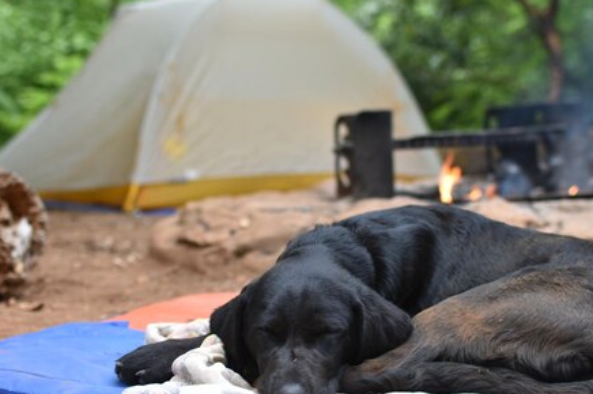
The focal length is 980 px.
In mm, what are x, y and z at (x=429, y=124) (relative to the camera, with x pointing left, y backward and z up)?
(-2191, -16092, 1202)

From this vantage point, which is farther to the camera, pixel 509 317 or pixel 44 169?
pixel 44 169

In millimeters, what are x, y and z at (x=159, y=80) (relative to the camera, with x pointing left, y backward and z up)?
(1524, -10967, 1298)

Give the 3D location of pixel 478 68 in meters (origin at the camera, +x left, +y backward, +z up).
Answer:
(-2.95, -15.78, 2.09)

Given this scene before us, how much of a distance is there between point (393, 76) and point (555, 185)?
4169 mm

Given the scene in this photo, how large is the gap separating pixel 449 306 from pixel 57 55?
14.9 m

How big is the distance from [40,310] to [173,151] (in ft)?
16.5

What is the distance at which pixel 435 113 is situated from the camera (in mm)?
15900

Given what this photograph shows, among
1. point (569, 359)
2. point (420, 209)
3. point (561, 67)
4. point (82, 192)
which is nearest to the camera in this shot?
point (569, 359)

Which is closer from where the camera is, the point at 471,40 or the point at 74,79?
the point at 74,79

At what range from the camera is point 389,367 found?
3.21 m

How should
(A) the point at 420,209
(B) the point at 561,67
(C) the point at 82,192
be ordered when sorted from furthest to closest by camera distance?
(B) the point at 561,67 > (C) the point at 82,192 > (A) the point at 420,209

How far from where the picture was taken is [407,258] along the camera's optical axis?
3620 mm

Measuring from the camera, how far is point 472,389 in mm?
3130

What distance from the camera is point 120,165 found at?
433 inches

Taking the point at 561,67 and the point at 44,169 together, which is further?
the point at 561,67

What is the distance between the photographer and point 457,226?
3822mm

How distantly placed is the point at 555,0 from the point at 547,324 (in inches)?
454

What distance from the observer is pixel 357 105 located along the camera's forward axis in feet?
38.9

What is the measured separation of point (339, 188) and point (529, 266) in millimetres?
4692

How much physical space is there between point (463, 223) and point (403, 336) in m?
0.76

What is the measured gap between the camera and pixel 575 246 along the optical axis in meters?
3.66

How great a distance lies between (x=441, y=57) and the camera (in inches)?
620
